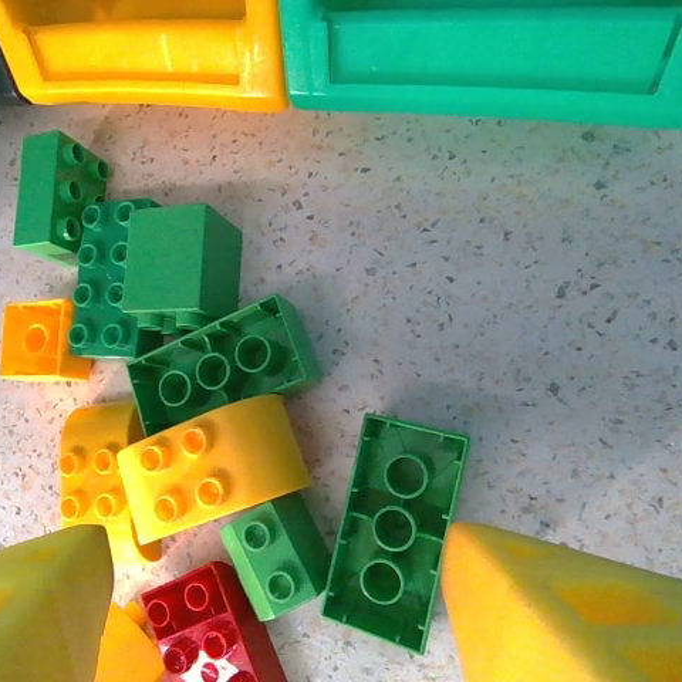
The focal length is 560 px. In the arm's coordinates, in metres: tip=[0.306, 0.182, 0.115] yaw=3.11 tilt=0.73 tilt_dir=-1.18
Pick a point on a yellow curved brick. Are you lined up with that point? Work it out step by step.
Yellow curved brick: at (229, 461)
Going straight down, the gripper lands at: (370, 509)
Offset right in the image ~ -0.038 m
Offset up in the image ~ 0.015 m
Image right, in the arm's axes = (cos(yaw), sin(yaw)) = (cos(3.11), sin(3.11)) = (-1.000, 0.032)
Image up, in the arm's axes = (-sin(yaw), cos(yaw)) = (-0.032, -1.000)
Move = offset right * image right + offset up * image up = -0.038 * (-1.000, 0.032) + 0.015 * (-0.032, -1.000) = (0.038, -0.016) m
Goal = tip + move = (0.306, 0.182) + (0.038, -0.016) = (0.344, 0.166) m
Distance to move = sqrt(0.038**2 + (-0.016)**2) = 0.041 m
Lined up (within 0.02 m)? 0.041 >= 0.02, so no
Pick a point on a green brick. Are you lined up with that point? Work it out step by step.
Green brick: at (384, 574)
Going straight down, the gripper lands at: (370, 509)
Offset right in the image ~ 0.003 m
Offset up in the image ~ -0.019 m
Image right, in the arm's axes = (cos(yaw), sin(yaw)) = (cos(3.11), sin(3.11)) = (-1.000, 0.032)
Image up, in the arm's axes = (-sin(yaw), cos(yaw)) = (-0.032, -1.000)
Move = offset right * image right + offset up * image up = 0.003 * (-1.000, 0.032) + (-0.019) * (-0.032, -1.000) = (-0.002, 0.019) m
Goal = tip + move = (0.306, 0.182) + (-0.002, 0.019) = (0.304, 0.201) m
Distance to move = sqrt((-0.002)**2 + 0.019**2) = 0.019 m
Lined up (within 0.02 m)? 0.019 < 0.02, so yes
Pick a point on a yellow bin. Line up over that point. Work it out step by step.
Yellow bin: at (195, 53)
Going straight down, the gripper lands at: (370, 509)
Offset right in the image ~ -0.048 m
Offset up in the image ~ 0.154 m
Image right, in the arm's axes = (cos(yaw), sin(yaw)) = (cos(3.11), sin(3.11)) = (-1.000, 0.032)
Image up, in the arm's axes = (-sin(yaw), cos(yaw)) = (-0.032, -1.000)
Move = offset right * image right + offset up * image up = -0.048 * (-1.000, 0.032) + 0.154 * (-0.032, -1.000) = (0.043, -0.156) m
Goal = tip + move = (0.306, 0.182) + (0.043, -0.156) = (0.349, 0.026) m
Distance to move = sqrt(0.043**2 + (-0.156)**2) = 0.162 m
Lined up to begin with (within 0.02 m)? 0.162 >= 0.02, so no
